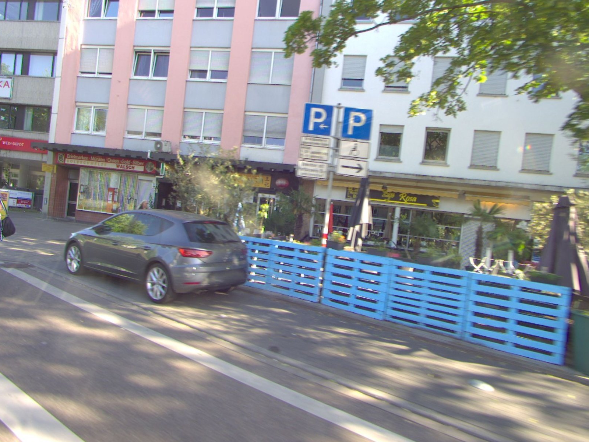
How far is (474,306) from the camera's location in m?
5.38

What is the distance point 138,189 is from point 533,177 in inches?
716

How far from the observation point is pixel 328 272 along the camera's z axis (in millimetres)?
6707

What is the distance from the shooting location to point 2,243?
5.13 meters

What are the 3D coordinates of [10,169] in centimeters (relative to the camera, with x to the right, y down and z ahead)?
(-2637, -461, 3366)

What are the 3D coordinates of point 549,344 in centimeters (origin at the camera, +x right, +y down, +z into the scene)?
(425, 198, 603)

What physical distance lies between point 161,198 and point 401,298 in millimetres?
15379

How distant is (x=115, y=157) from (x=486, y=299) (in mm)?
18740

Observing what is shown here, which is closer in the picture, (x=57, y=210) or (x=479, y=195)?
(x=479, y=195)

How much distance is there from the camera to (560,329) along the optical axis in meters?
4.85

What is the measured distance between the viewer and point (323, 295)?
669 cm

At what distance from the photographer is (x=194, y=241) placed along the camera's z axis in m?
5.77

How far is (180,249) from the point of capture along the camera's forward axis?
18.6ft

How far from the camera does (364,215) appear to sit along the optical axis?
815cm

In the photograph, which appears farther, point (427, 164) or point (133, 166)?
point (133, 166)

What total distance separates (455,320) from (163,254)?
4.65 metres

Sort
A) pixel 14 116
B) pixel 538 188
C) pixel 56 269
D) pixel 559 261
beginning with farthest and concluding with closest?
1. pixel 14 116
2. pixel 538 188
3. pixel 56 269
4. pixel 559 261

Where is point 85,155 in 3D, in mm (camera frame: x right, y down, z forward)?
(-11055, -3334, 19257)

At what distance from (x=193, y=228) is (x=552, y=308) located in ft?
17.9

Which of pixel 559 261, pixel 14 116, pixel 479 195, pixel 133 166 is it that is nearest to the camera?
pixel 559 261

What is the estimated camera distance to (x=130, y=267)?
616 centimetres

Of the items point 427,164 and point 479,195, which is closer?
point 479,195

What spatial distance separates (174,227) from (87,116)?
1770 cm
